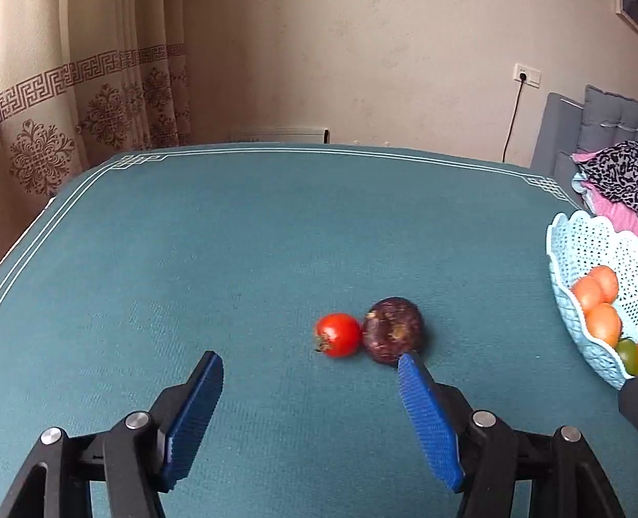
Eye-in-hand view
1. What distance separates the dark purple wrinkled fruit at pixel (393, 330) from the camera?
179 millimeters
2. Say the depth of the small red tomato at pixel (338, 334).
179 millimeters
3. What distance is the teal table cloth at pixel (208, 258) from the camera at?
246 millimeters
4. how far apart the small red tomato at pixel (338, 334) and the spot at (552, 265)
170 millimeters
